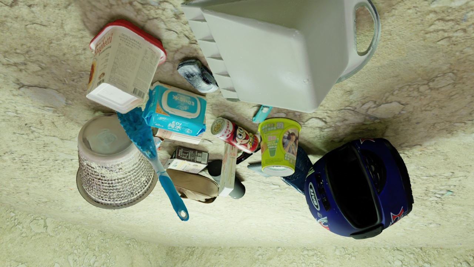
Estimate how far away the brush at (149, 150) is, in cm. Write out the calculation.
Edge pixels: (128, 111), (185, 220)
Actual size across the view ≈ 28.4 cm
Size in pixels = √((185 − 128)² + (220 − 111)²) = 123 px
Focal length ≈ 340 px
Distance from the camera = focal length × actual size / size in pixels = 340 × 28.4 / 123 = 78.5 cm
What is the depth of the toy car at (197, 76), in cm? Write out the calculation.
Edge pixels: (183, 61), (214, 92)
Actual size across the view ≈ 8.8 cm
Size in pixels = √((214 − 183)² + (92 − 61)²) = 44 px
Distance from the camera = focal length × actual size / size in pixels = 340 × 8.8 / 44 = 68.0 cm
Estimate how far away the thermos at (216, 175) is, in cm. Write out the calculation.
Edge pixels: (210, 161), (242, 197)
Actual size across the view ≈ 17.2 cm
Size in pixels = √((242 − 210)² + (197 − 161)²) = 48 px
Distance from the camera = focal length × actual size / size in pixels = 340 × 17.2 / 48 = 121.8 cm
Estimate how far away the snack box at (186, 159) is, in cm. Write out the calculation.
Edge pixels: (168, 159), (207, 165)
Actual size across the view ≈ 12.5 cm
Size in pixels = √((207 − 168)² + (165 − 159)²) = 39 px
Distance from the camera = focal length × actual size / size in pixels = 340 × 12.5 / 39 = 109.0 cm
